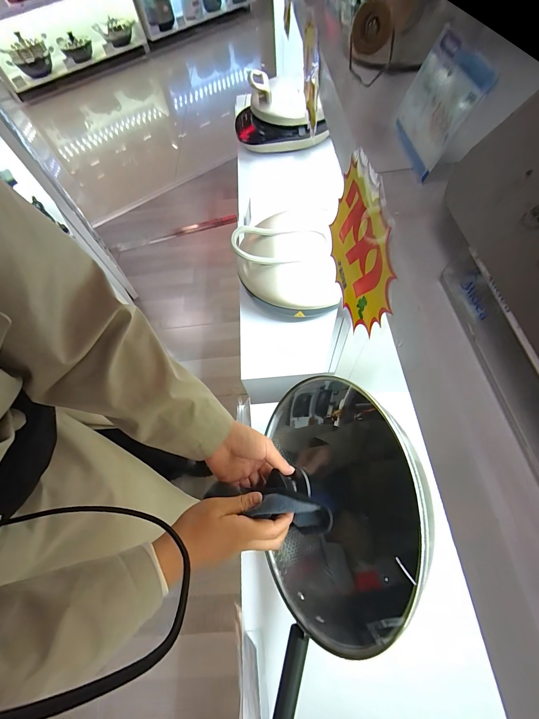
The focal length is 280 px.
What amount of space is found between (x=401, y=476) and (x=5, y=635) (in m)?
0.452

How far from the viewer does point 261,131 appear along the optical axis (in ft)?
3.245

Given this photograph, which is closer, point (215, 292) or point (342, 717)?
point (342, 717)

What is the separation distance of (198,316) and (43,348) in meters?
1.198

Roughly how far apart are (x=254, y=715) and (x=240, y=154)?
1.448 metres

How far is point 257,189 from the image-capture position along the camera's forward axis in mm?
1164

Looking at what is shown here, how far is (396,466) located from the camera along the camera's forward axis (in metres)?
0.415

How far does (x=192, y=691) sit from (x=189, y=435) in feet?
3.225

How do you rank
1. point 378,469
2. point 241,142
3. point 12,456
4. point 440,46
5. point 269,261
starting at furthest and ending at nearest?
point 241,142 > point 269,261 > point 378,469 > point 12,456 > point 440,46

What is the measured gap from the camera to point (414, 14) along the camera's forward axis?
0.269 meters

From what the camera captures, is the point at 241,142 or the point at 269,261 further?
the point at 241,142

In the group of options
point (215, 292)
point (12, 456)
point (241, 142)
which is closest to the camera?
point (12, 456)

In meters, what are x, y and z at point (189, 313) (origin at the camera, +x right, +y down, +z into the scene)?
(-0.414, -0.235, 1.420)

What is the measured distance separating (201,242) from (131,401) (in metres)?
1.523

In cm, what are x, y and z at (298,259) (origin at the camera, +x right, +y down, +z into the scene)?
(6.7, -23.6, 64.9)

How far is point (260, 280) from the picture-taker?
651mm

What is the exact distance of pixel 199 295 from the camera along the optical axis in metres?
1.457

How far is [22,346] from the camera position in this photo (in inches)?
8.75

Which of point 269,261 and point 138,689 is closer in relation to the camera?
point 269,261

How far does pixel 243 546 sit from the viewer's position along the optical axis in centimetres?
31.8

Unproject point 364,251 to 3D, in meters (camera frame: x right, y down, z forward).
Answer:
(0.094, -0.107, 0.273)

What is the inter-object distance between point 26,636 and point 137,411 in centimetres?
18.9

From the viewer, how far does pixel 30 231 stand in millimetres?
218
